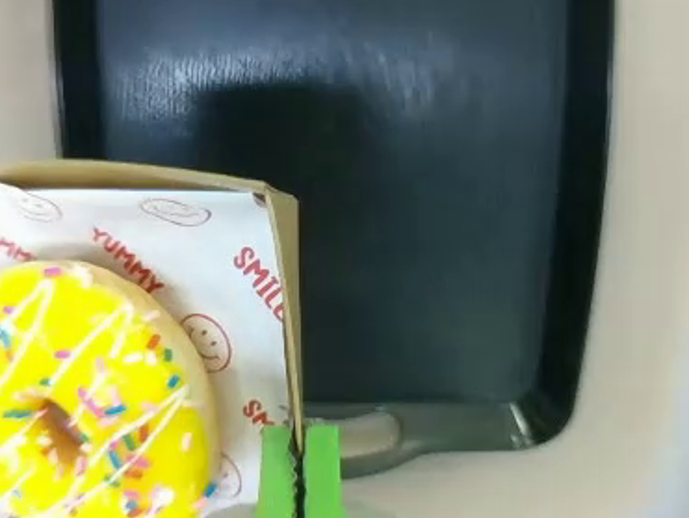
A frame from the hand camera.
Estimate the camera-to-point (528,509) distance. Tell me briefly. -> The distance between the lens and point (528,509) is 436 mm.
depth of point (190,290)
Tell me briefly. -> From the lens, point (190,290) is about 153 mm away.
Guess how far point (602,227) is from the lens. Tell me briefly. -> Point (602,227) has a depth from the camera of 374 mm.
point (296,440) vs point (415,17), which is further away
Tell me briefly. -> Between point (415,17) and point (296,440), the one that lies farther from the camera is point (415,17).
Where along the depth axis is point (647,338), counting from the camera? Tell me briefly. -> Looking through the camera, point (647,338) is about 397 mm away.
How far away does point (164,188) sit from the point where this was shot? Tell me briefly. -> In camera coordinates, point (164,188) has a depth of 149 mm.
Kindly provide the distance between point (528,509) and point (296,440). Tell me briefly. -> Measured point to point, point (528,509) and point (296,440) are 352 mm apart.
